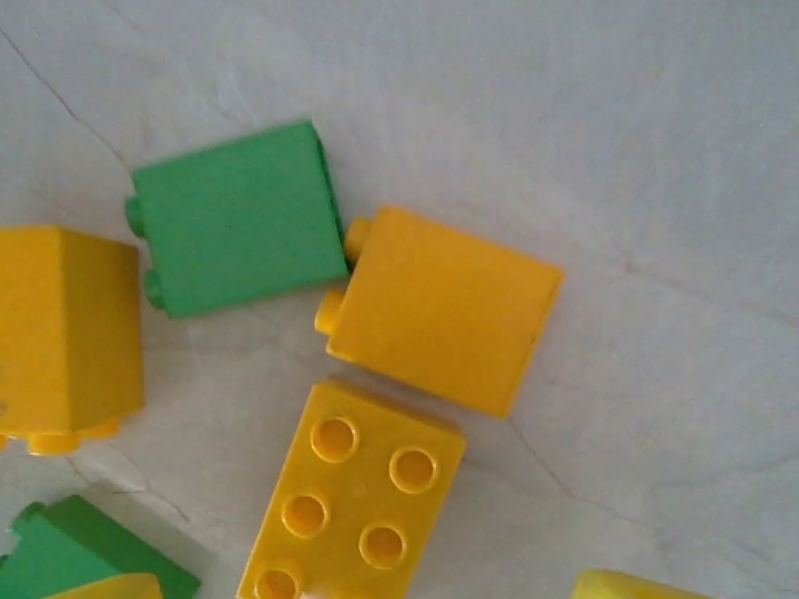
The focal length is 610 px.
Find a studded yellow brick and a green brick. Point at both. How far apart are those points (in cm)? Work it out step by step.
Studded yellow brick: pixel (22, 314), depth ~ 11.1 cm
Green brick: pixel (239, 221), depth ~ 12.1 cm
Offset in the image plane ~ 4.3 cm
Depth offset = 12.1 - 11.1 = 1.0 cm
Distance = sqrt(offset in the image plane**2 + depth offset**2) = sqrt(4.3**2 + 1.0**2) = 4.4 cm
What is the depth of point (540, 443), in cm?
13.5
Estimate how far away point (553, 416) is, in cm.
13.4
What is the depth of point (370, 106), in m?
0.132
